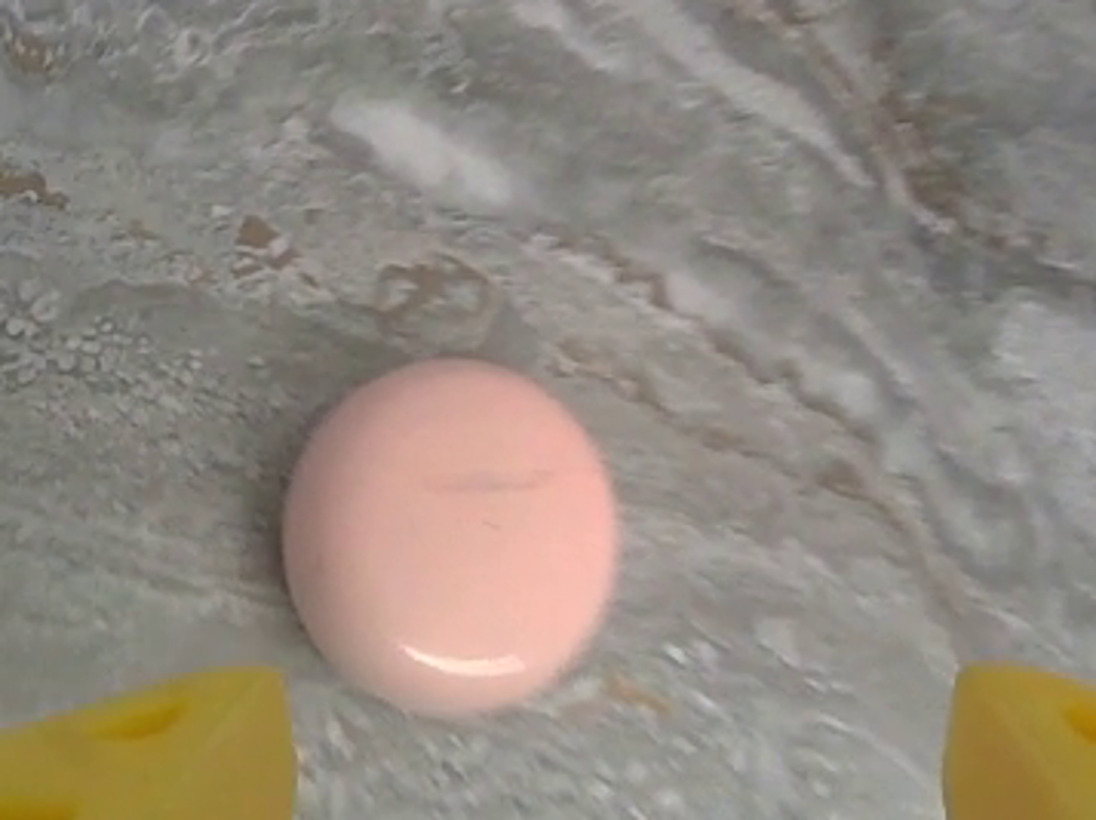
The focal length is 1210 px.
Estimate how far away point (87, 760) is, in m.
0.074
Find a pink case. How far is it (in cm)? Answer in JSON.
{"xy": [455, 532], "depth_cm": 16.2}
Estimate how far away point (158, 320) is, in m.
0.170
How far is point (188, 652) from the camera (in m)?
0.160
